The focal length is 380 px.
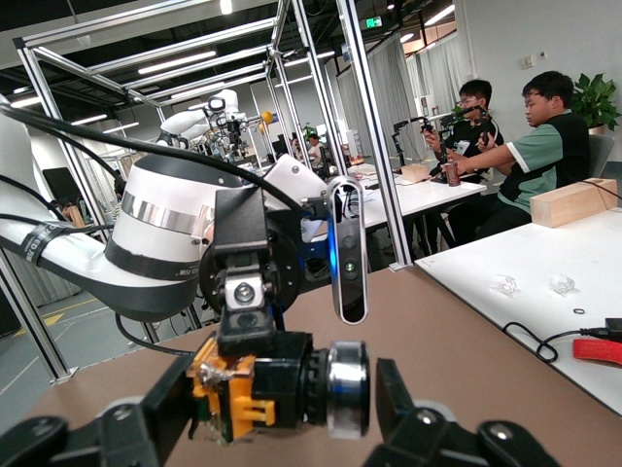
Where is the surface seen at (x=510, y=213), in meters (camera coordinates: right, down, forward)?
(1.100, -0.120, 2.085)

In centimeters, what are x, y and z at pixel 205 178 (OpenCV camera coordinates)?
(-8.7, -4.6, 30.3)

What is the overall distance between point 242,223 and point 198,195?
13.0 centimetres

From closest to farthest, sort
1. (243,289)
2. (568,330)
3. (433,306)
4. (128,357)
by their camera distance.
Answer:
(243,289)
(568,330)
(433,306)
(128,357)

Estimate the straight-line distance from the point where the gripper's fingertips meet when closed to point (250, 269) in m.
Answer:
0.048

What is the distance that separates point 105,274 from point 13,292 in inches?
37.68

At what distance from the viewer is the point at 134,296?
0.315 meters

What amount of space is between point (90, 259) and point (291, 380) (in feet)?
0.906

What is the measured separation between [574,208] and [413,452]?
1465 millimetres

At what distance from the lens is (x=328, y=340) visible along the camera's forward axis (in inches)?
38.14

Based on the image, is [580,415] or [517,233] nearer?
[580,415]

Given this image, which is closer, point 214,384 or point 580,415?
point 214,384

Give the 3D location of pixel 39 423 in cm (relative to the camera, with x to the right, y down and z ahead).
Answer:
(-7.9, 5.4, 10.7)

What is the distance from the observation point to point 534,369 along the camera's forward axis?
0.688 m

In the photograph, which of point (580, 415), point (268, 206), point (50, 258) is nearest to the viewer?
point (268, 206)

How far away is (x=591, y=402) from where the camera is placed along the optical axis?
591 millimetres

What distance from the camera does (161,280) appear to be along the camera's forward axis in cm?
31.5

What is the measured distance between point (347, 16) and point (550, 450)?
1122mm

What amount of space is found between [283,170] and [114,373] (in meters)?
1.104

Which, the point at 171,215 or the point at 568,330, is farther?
the point at 568,330

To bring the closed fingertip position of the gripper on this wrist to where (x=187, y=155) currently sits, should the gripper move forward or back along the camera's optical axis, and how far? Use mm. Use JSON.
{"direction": "forward", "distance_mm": 66}

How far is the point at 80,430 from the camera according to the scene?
10.9cm

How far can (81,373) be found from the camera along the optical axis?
116.6 cm

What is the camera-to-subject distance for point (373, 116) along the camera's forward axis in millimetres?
1169

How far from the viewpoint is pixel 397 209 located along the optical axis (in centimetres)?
125.2

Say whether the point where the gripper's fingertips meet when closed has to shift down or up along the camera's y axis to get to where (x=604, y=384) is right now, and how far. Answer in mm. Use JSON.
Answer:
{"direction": "down", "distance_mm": 188}

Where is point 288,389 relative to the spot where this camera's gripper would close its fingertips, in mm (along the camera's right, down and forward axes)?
(2, -7, -35)
